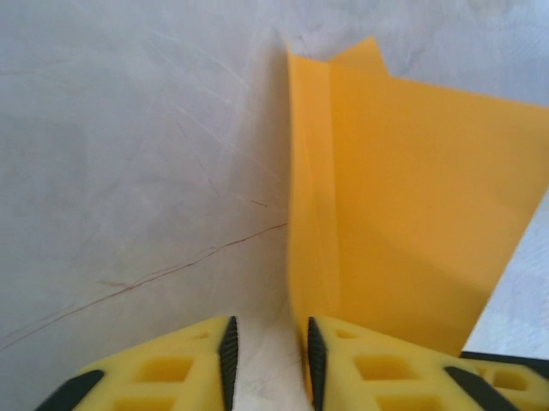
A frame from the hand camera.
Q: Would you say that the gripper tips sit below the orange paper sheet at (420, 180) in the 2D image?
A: yes
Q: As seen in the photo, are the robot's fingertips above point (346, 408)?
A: yes
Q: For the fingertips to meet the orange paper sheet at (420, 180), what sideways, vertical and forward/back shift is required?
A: right 0.056 m, then up 0.026 m, then forward 0.049 m
